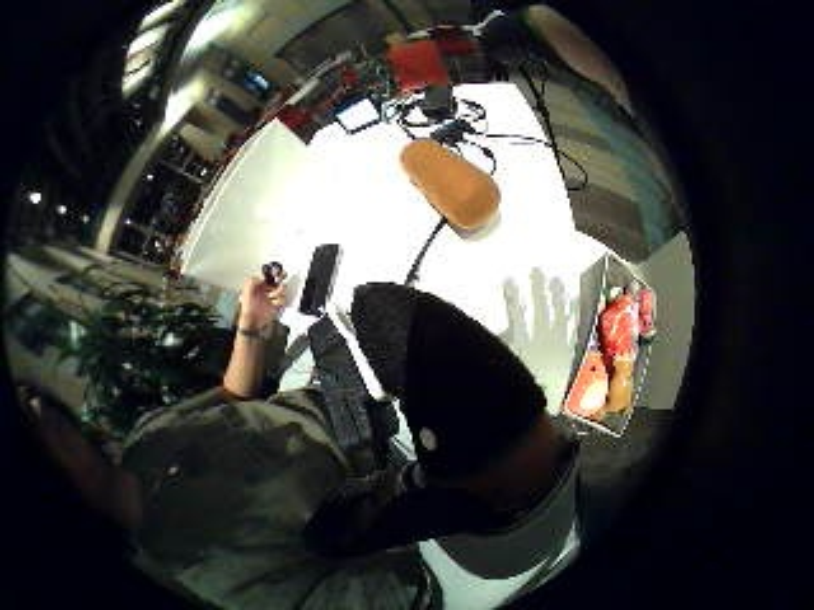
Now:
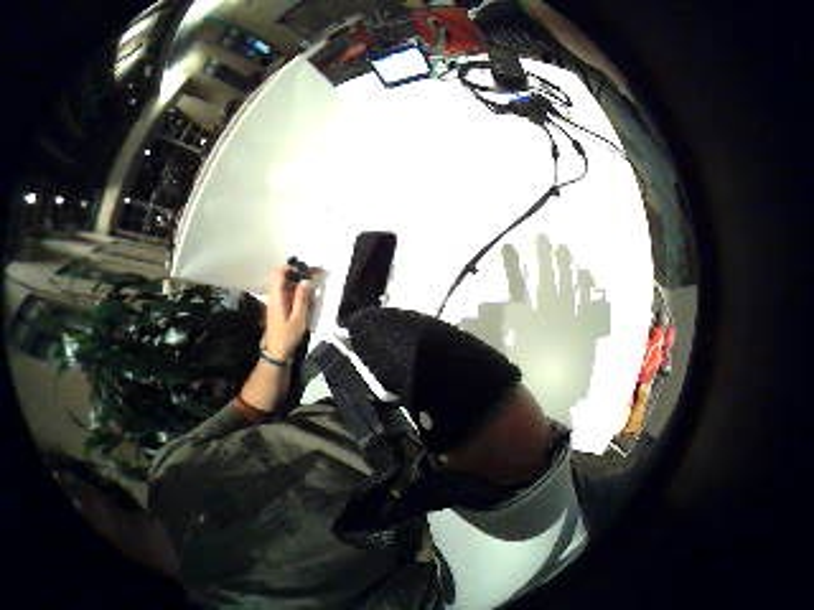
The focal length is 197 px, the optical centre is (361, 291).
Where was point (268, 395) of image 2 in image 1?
[246, 381]
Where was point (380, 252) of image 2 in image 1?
[330, 261]
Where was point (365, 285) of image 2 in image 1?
[320, 288]
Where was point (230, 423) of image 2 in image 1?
[211, 401]
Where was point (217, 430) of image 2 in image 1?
[198, 405]
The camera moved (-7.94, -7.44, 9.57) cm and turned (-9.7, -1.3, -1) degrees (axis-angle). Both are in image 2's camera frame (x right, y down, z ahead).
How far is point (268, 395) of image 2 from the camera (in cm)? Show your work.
Same point in image 1: (246, 381)
Lens distortion: too large to triangulate
Estimated depth: about 34.5 cm
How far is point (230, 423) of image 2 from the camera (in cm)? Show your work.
Same point in image 1: (211, 401)
Lens distortion: too large to triangulate
Estimated depth: about 29.2 cm
